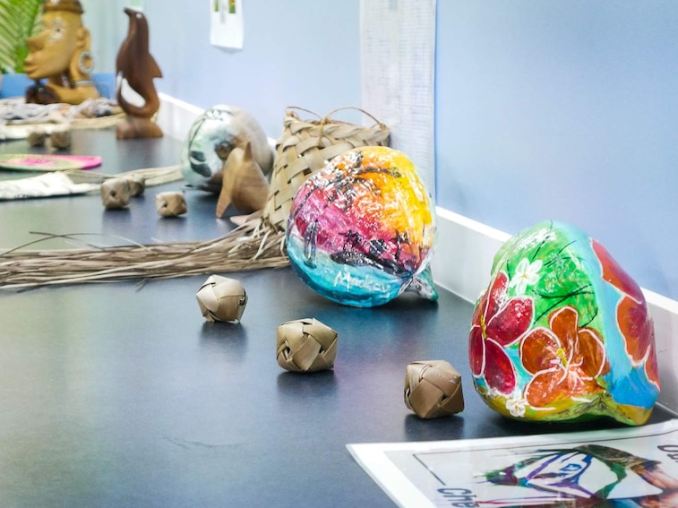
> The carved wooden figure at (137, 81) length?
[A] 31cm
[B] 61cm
A
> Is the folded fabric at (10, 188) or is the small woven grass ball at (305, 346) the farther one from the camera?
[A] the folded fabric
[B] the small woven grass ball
A
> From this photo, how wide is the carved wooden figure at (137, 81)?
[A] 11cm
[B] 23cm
A
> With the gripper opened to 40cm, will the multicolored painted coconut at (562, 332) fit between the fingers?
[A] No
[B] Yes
B
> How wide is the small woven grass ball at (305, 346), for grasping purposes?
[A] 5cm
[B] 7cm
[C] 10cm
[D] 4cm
B
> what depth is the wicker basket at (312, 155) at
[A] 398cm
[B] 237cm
B
